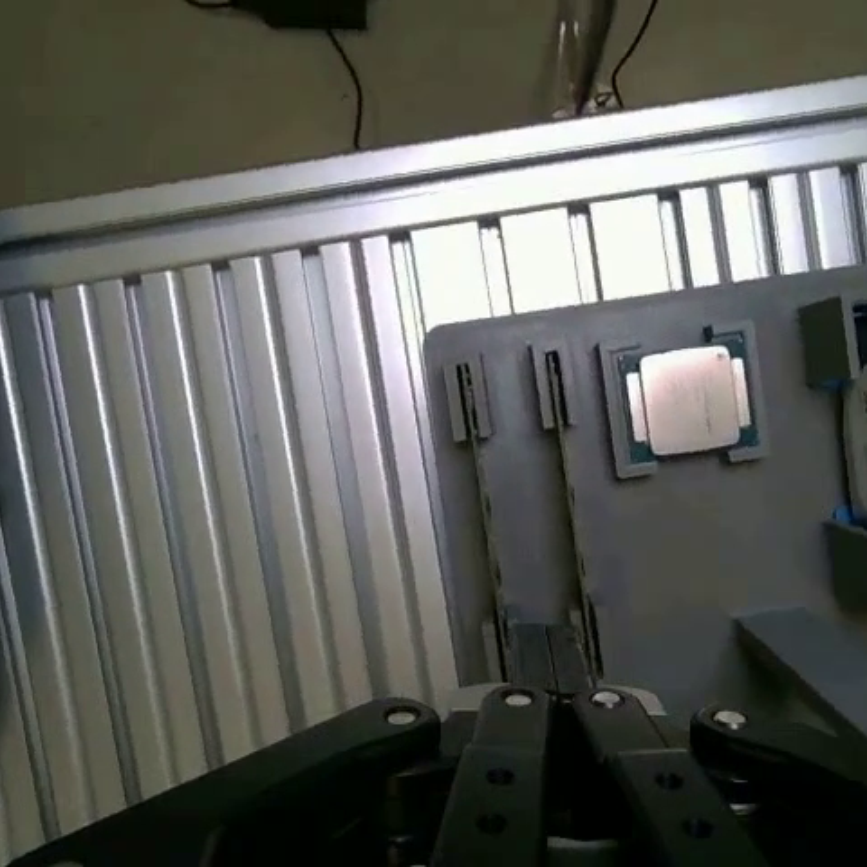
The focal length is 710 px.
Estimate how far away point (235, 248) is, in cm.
31.7
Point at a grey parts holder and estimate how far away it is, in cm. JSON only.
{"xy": [651, 555], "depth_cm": 30.9}
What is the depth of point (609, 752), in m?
0.09
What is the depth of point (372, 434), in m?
0.32
